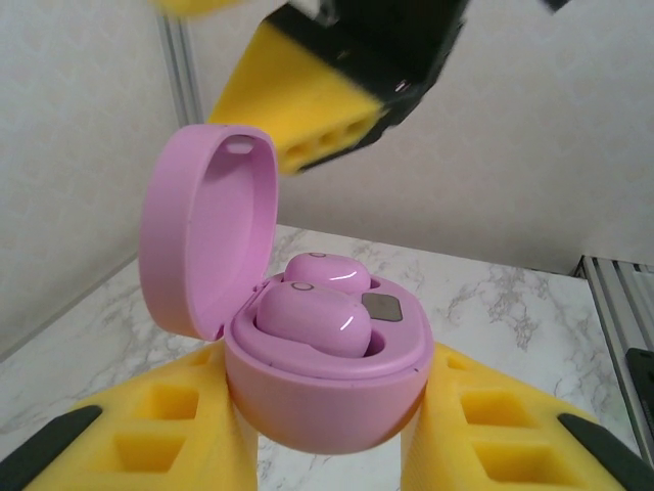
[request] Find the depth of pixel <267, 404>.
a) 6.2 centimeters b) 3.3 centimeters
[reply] a
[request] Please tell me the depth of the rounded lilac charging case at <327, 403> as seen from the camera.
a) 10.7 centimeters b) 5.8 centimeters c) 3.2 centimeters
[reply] b
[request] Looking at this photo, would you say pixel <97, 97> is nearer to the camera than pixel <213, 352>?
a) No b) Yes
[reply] a
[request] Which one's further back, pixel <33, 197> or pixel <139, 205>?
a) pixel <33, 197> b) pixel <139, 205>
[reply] b
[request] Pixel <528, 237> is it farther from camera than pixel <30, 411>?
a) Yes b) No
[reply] a
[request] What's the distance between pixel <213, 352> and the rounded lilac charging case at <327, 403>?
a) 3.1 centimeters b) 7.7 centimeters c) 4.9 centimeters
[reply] a
